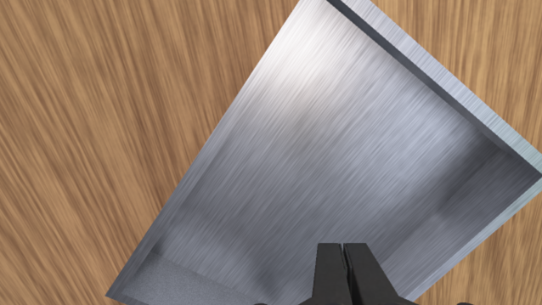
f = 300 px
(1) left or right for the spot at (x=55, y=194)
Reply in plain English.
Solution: Measured against the claw, the spot at (x=55, y=194) lies left.
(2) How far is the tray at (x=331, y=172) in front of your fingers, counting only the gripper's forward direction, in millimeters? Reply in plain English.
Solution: Along the tool axis, the tray at (x=331, y=172) sits beyond the tool tip by 50 millimeters.
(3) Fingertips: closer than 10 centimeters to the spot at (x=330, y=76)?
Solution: Yes.
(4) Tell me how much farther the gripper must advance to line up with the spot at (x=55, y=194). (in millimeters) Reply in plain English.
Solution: Ignoring sideways offset, the spot at (x=55, y=194) is ahead of the fingertips along the gripper's axis by 48 millimeters.
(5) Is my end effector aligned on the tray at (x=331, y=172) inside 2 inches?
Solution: Yes.
